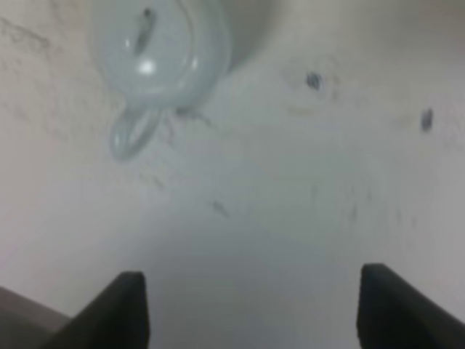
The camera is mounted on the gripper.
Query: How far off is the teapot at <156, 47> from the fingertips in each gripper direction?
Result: left: 0.038 m; up: 0.052 m; forward: 0.110 m
